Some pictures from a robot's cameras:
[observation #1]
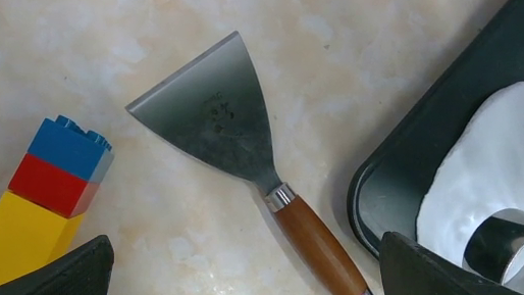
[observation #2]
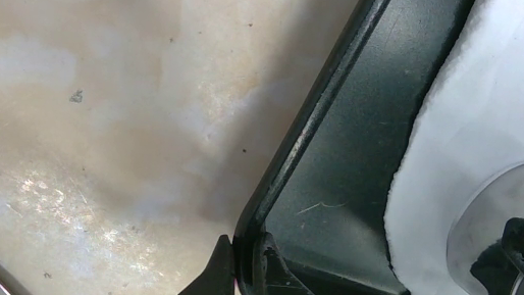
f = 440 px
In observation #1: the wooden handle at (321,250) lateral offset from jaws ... 46 mm right.
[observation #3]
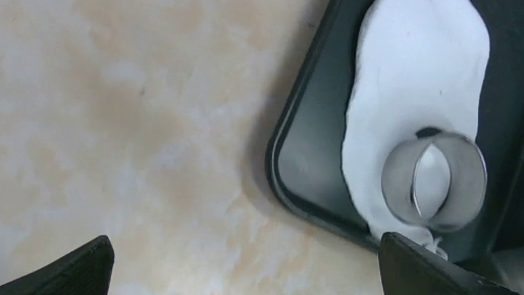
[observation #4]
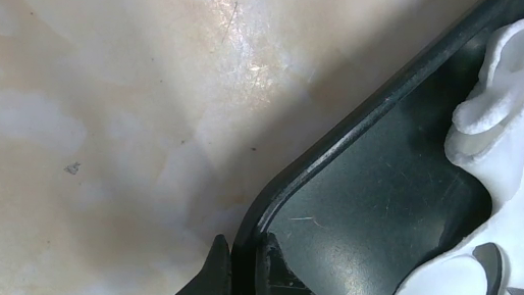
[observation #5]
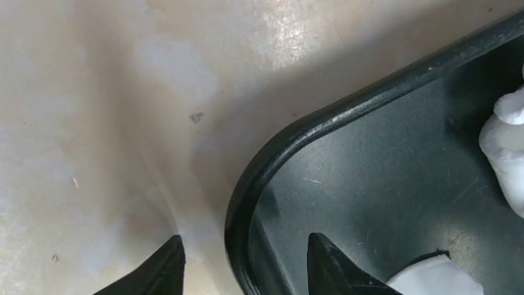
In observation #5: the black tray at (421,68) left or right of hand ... Right.
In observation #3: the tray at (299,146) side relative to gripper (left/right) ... Right.
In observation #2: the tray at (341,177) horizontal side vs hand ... Right.
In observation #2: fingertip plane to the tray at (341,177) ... 28 mm.
